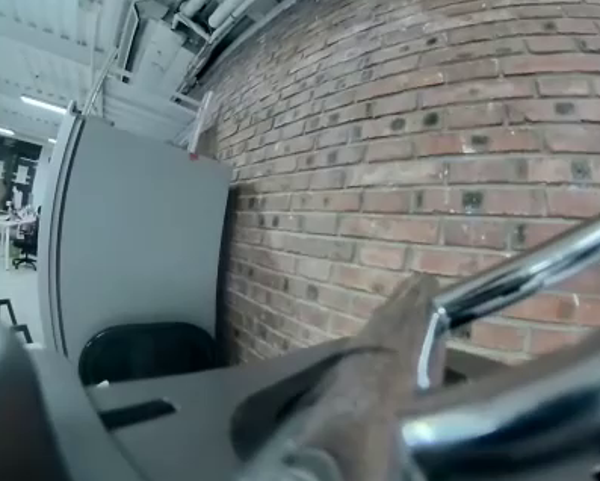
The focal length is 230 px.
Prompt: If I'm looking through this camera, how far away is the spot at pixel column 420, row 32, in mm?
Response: Close to 405 mm.

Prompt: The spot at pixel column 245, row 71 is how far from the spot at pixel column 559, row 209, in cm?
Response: It's about 148.4 cm.

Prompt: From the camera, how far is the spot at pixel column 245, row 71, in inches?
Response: It's about 44.8 in away.

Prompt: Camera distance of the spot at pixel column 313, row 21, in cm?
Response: I'd say 76.5 cm.

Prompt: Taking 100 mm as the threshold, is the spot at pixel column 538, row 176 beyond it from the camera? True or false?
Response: true

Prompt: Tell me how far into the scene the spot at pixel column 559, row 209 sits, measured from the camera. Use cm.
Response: About 20.7 cm.

